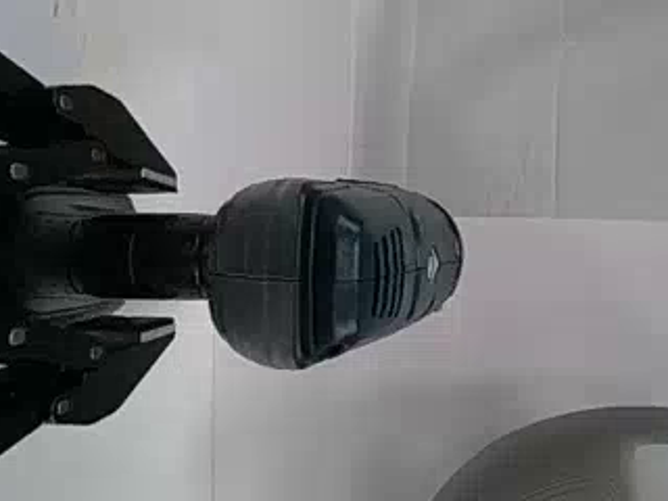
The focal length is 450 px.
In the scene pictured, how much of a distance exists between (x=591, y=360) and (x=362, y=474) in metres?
0.18

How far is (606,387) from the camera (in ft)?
0.98

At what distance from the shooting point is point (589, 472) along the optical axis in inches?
8.22

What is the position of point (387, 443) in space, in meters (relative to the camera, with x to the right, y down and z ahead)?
(0.040, 0.143, 0.330)

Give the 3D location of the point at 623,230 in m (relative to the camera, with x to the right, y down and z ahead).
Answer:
(0.197, -0.014, 0.295)

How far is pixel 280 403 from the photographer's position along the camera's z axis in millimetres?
348

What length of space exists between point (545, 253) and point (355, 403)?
0.575 feet

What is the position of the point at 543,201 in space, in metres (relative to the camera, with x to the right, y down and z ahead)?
(0.403, -0.094, 0.842)

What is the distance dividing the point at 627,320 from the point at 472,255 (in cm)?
11.2

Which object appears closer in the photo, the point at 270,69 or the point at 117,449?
the point at 117,449

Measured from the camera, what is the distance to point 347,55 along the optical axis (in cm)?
85.2

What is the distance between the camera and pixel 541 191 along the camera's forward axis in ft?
2.77

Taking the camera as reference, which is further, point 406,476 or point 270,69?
point 270,69

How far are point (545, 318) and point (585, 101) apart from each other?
70.0 cm

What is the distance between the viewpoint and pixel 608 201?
2.685ft

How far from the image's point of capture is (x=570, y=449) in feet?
0.71

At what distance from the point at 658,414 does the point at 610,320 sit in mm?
90

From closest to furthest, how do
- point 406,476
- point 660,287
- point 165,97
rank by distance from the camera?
point 660,287, point 406,476, point 165,97

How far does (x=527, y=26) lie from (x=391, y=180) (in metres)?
0.39

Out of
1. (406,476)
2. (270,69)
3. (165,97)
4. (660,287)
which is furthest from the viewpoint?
(270,69)

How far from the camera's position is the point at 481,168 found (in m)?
0.86

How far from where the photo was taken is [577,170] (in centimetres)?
83.0

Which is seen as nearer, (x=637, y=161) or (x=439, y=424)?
(x=439, y=424)
